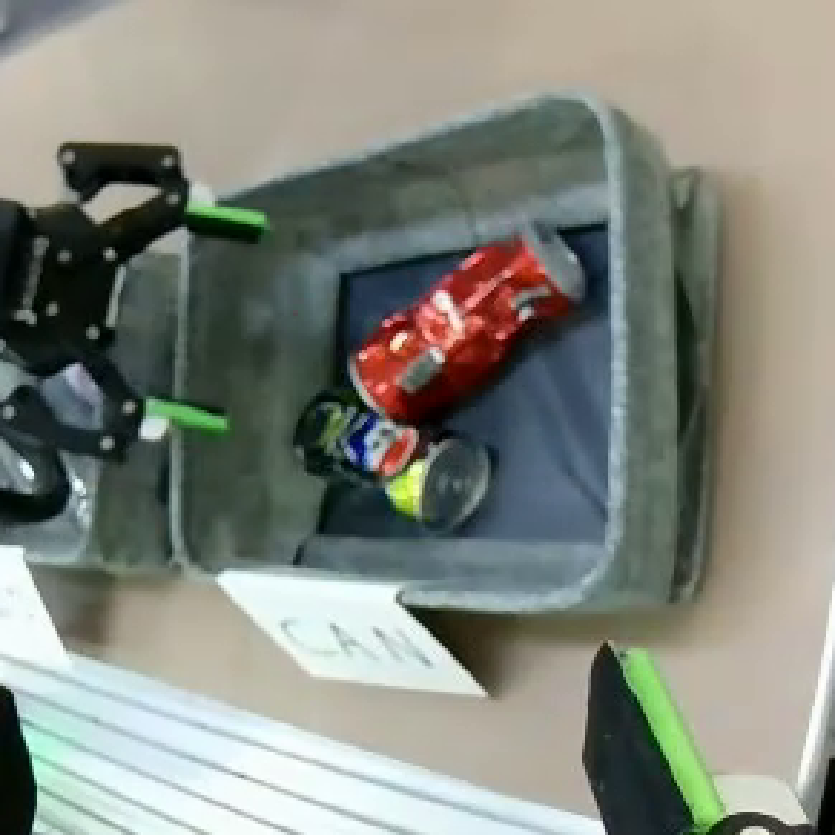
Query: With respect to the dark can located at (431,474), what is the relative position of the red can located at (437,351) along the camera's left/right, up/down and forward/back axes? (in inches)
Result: Right 0.2 in, then up 2.5 in, then forward 0.2 in.
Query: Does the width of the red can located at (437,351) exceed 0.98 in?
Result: Yes.
